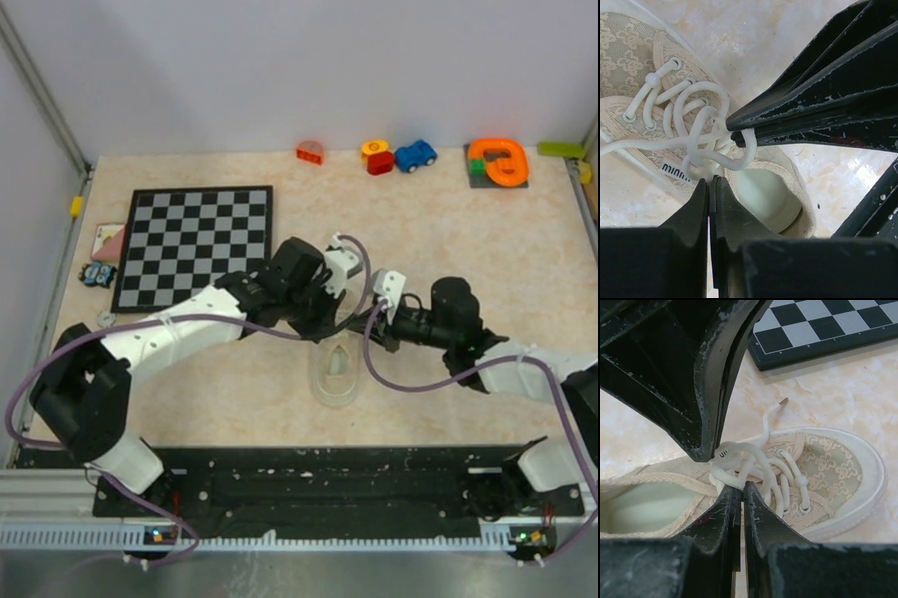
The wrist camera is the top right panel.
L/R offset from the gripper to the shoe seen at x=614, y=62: Left 6.8cm.
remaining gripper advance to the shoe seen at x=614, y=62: 8.2cm.
